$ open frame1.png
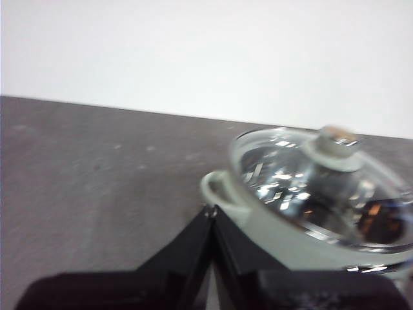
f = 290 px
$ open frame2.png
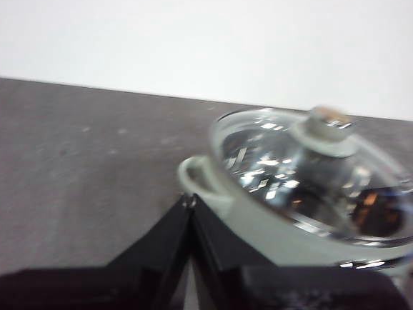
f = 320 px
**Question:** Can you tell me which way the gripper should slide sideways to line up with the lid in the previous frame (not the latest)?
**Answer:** right

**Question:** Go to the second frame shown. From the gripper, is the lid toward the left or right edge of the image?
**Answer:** right

